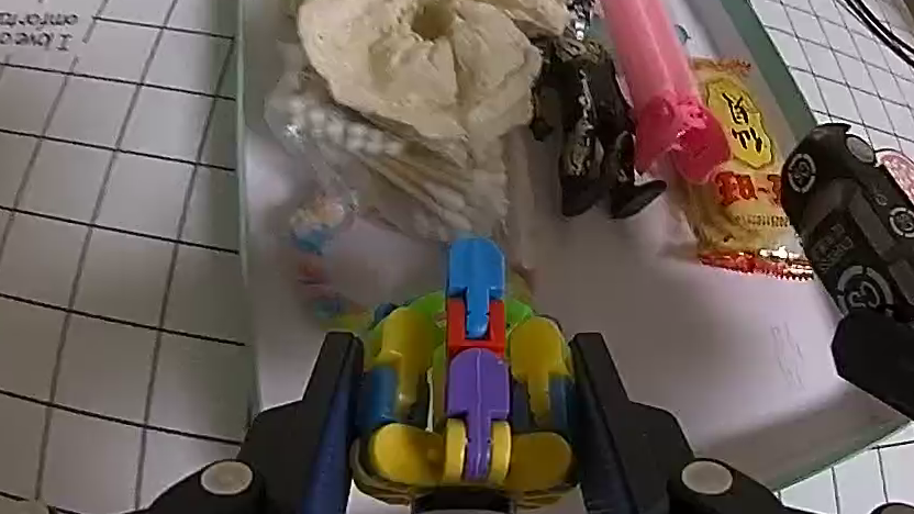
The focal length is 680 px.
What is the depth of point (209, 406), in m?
0.173
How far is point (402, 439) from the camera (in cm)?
9.8
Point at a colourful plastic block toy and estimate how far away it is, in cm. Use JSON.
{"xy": [463, 410], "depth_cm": 9.3}
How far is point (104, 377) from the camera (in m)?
0.168
